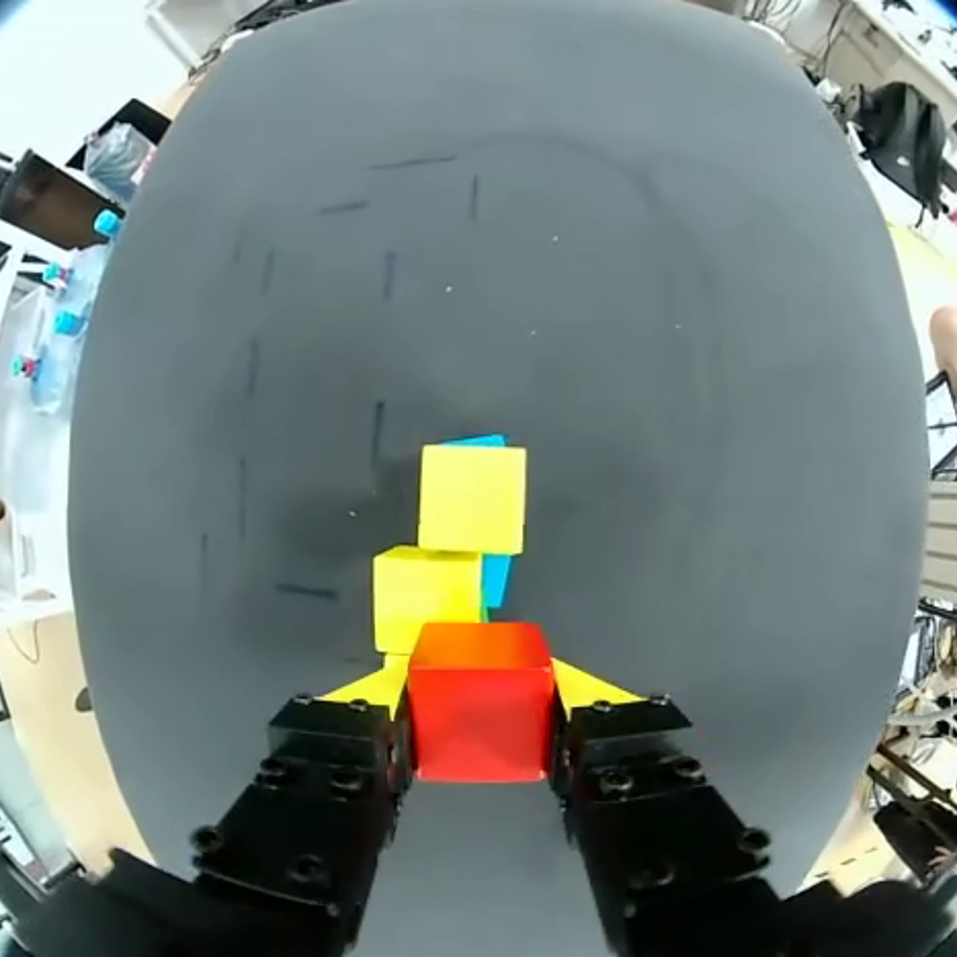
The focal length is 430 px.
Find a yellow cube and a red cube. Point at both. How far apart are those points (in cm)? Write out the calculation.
Yellow cube: pixel (474, 486), depth: about 12.3 cm
Red cube: pixel (480, 675), depth: about 9.0 cm
Difference across the image: about 4.3 cm
Depth difference = 12.3 - 9.0 = 3.3 cm
Total distance = sqrt(difference across the image^2 + depth difference^2) = sqrt(4.3^2 + 3.3^2) = 5.4 cm
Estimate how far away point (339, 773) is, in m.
0.063
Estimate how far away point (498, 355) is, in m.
0.210
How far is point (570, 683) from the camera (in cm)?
9.3
